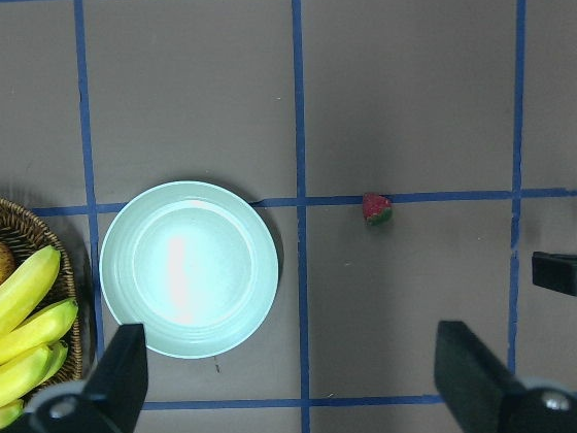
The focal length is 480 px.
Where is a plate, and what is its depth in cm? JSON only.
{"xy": [189, 268], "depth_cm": 54.7}
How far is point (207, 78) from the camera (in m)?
0.530
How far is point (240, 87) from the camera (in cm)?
53.0
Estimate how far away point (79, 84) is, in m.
0.533
